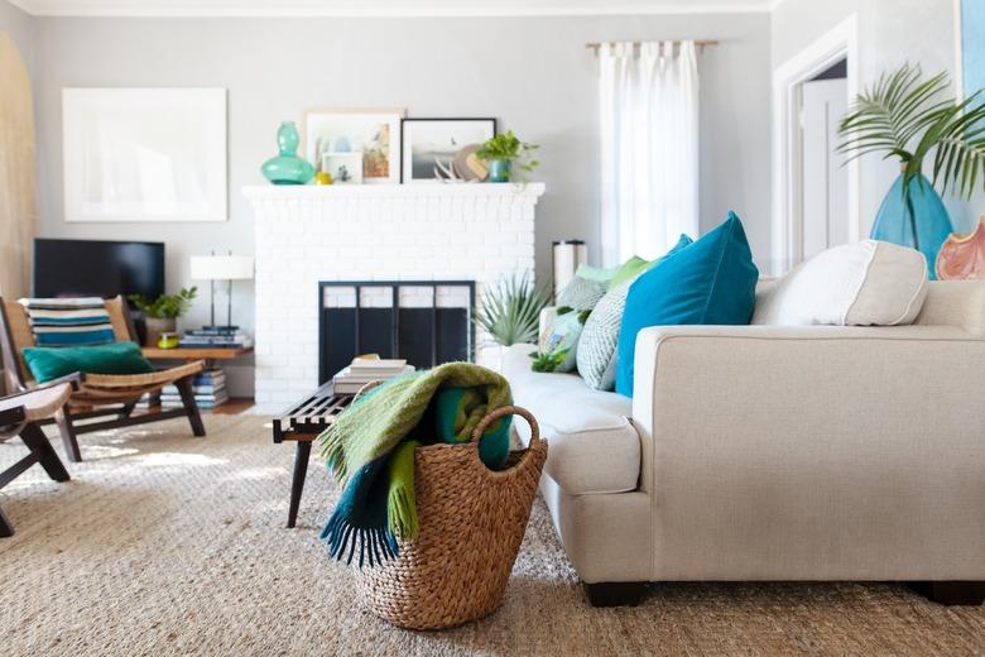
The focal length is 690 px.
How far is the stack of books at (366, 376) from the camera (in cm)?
252.0
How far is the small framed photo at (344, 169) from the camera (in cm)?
486.7
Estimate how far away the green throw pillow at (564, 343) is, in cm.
262.5
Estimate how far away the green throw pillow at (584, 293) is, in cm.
299.3
